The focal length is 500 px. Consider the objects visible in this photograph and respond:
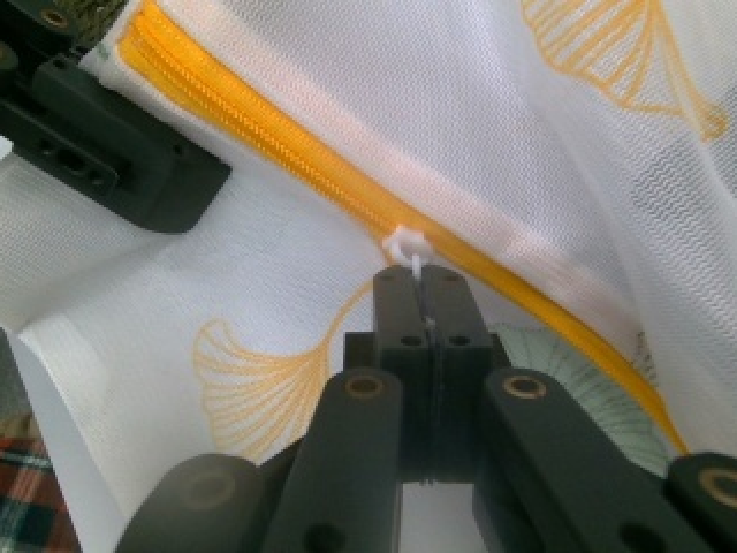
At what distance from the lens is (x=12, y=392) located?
1.173 meters

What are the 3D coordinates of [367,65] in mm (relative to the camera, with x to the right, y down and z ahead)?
(0, -53, 126)

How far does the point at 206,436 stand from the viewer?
6.57 inches

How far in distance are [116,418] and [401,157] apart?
13.1cm

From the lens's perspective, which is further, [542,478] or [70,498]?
[70,498]

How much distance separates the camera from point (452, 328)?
0.083m

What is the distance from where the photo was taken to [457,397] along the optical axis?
7.8cm

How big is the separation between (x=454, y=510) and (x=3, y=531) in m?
0.252

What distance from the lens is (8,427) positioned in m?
0.311

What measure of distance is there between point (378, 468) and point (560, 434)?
0.023 metres

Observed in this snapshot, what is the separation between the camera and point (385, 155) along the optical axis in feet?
0.425

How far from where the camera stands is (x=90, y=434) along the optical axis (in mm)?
173

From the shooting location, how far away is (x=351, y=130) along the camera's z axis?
0.425ft

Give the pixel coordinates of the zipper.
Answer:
(279,127)

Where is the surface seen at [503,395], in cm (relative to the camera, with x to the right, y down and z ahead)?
(1.8, 1.6, 6.8)

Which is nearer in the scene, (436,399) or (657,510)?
(657,510)

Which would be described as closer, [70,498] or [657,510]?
[657,510]

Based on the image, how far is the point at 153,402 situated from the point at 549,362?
0.424 ft
